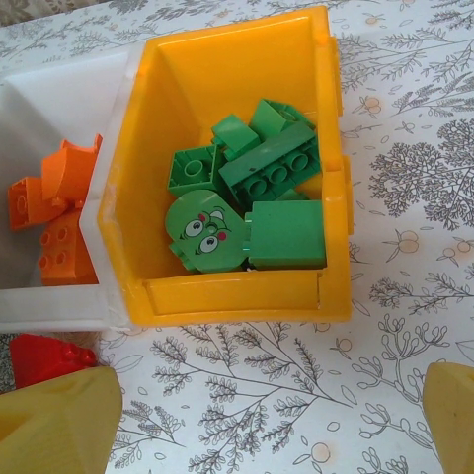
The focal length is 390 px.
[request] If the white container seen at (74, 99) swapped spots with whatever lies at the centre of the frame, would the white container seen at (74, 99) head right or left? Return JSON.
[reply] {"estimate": "right"}
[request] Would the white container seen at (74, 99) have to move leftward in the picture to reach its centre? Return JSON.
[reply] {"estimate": "no"}
